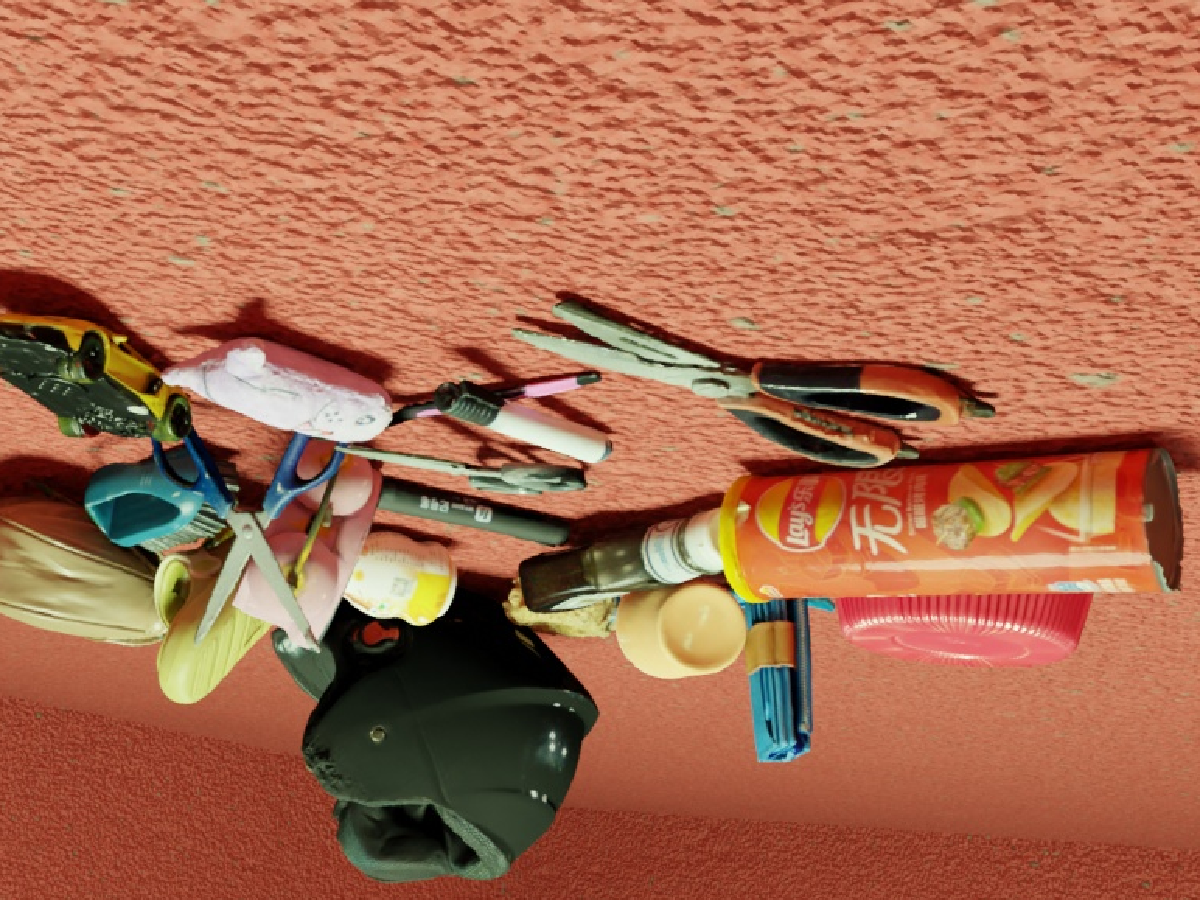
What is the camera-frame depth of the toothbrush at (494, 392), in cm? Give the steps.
Opposite edges: (394, 413), (601, 375)
Actual size across the line of sight ≈ 10.9 cm
Size in pixels = sqrt((601 - 394)^2 + (413 - 375)^2) = 210 px
Focal length ≈ 1430 px
Depth = focal length * actual size / size in pixels = 1430 * 10.9 / 210 = 74.2 cm
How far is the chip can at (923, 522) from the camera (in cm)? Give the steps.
Opposite edges: (720, 549), (1180, 519)
Actual size across the line of sight ≈ 23.5 cm
Size in pixels = sqrt((1180 - 720)^2 + (549 - 519)^2) = 461 px
Depth = focal length * actual size / size in pixels = 1430 * 23.5 / 461 = 72.9 cm
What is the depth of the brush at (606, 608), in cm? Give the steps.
Opposite edges: (507, 593), (834, 610)
Actual size across the line of sight ≈ 24.6 cm
Size in pixels = sqrt((834 - 507)^2 + (610 - 593)^2) = 327 px
Depth = focal length * actual size / size in pixels = 1430 * 24.6 / 327 = 107.6 cm
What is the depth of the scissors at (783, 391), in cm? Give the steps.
Opposite edges: (518, 327), (978, 416)
Actual size across the line of sight ≈ 21.2 cm
Size in pixels = sqrt((978 - 518)^2 + (416 - 327)^2) = 469 px
Depth = focal length * actual size / size in pixels = 1430 * 21.2 / 469 = 64.6 cm
